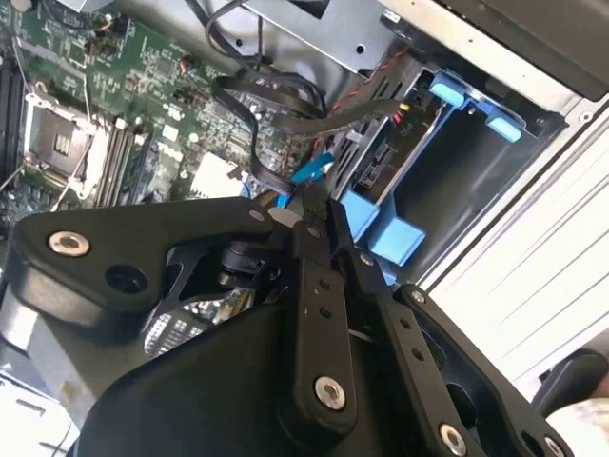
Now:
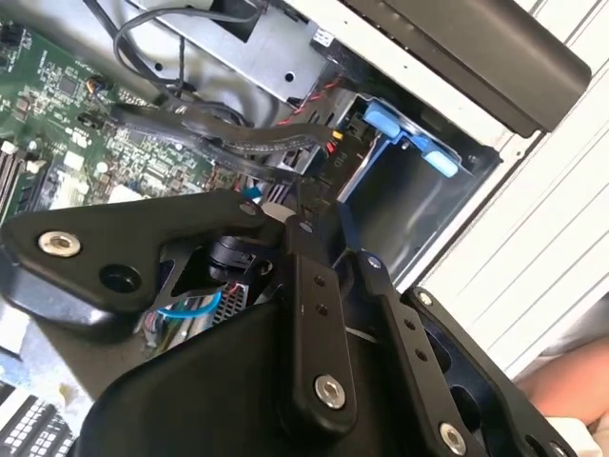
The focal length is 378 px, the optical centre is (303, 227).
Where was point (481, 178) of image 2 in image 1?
[546, 141]
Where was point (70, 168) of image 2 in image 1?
[168, 139]
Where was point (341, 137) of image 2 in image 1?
[407, 108]
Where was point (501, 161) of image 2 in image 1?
[567, 125]
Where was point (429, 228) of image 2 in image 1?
[492, 191]
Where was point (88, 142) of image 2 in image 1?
[182, 115]
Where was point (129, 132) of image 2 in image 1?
[215, 106]
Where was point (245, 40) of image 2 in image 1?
[319, 17]
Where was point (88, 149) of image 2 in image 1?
[182, 121]
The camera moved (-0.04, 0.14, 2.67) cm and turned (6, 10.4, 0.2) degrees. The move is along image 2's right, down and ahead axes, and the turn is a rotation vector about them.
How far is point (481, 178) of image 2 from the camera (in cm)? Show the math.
Match in image 1: (546, 141)
Lens distortion: small
With the camera's turn undone = (546, 141) rotated by (-6, -10.4, -0.2) degrees = (455, 187)
Shift in x = 455 - 481 = -26 px
Pixels from centre = 455 - 303 = 152 px
Depth = (focal length · move right - pixels from centre · move ahead) / shift = (378 · (-0.04) - 152 · 2.67) / (-26) = (-15.12 - 405.84) / (-26) = -420.96 / (-26) = 16.2 cm
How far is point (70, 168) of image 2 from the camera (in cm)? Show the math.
Match in image 1: (168, 139)
Lens distortion: small
With the camera's turn undone = (168, 139) rotated by (-6, -10.4, -0.2) degrees = (88, 175)
Shift in x = 88 - 70 = 18 px
Pixels from centre = 88 - 303 = -215 px
Depth = (focal length · move right - pixels from centre · move ahead) / shift = (378 · (-0.04) - (-215) · 2.67) / 18 = (-15.12 - (-574.05)) / 18 = 558.93 / 18 = 31.1 cm
